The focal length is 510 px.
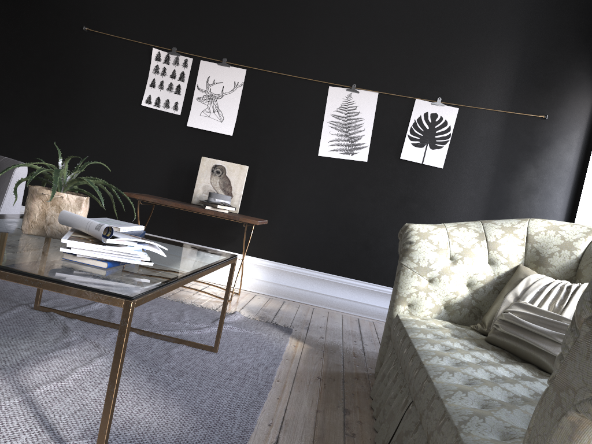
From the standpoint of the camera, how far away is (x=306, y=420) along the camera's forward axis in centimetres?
223

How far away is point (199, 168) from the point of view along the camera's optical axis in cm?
466

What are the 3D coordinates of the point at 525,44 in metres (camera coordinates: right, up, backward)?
(2.09, 1.71, -4.66)

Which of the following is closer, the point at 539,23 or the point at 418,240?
the point at 418,240

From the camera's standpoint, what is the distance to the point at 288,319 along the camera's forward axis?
406cm

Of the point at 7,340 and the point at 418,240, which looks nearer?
the point at 7,340

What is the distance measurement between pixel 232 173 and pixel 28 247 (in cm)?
293

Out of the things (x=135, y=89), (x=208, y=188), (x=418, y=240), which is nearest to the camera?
(x=418, y=240)

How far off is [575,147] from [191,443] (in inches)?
171

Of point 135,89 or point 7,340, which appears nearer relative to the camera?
point 7,340

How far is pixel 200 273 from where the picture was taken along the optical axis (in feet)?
6.85

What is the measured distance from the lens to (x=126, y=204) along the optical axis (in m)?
5.04

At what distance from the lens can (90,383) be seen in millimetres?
2121

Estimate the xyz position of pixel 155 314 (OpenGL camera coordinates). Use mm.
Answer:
(-921, -542, -3367)

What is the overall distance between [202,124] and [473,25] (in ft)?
8.80

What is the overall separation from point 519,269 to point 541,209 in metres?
2.19

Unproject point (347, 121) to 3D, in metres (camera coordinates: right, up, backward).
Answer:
(0.49, 1.04, -4.82)

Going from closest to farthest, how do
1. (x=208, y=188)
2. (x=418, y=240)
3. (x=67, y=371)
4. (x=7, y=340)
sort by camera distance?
(x=67, y=371)
(x=7, y=340)
(x=418, y=240)
(x=208, y=188)

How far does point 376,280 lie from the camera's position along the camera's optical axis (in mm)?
4858

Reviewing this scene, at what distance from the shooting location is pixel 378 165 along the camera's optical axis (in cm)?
482

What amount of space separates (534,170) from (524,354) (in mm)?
2997

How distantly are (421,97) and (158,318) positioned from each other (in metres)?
3.10

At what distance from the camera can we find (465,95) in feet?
15.5
